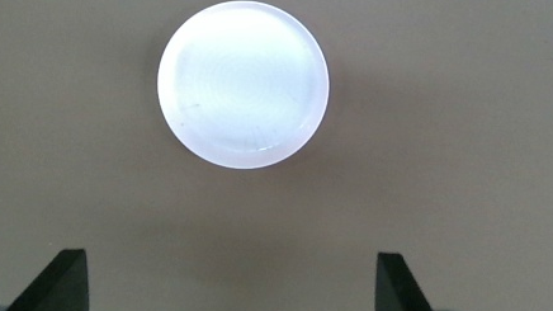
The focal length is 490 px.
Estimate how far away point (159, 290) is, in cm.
60.2
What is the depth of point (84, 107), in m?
0.56
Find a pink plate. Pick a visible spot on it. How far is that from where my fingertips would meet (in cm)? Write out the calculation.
Where the fingertips would meet: at (237, 264), depth: about 16.4 cm
Pink plate: at (241, 84), depth: about 54.6 cm
Ahead = object depth - fingertip depth = 54.6 - 16.4 = 38.2 cm
Right of the fingertips: about -2.0 cm
Down from the fingertips: about -6.2 cm
Total distance = sqrt(ahead^2 + right^2 + down^2) = sqrt(38.2^2 + (-2.0)^2 + (-6.2)^2) = 38.8 cm
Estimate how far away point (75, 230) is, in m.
0.59
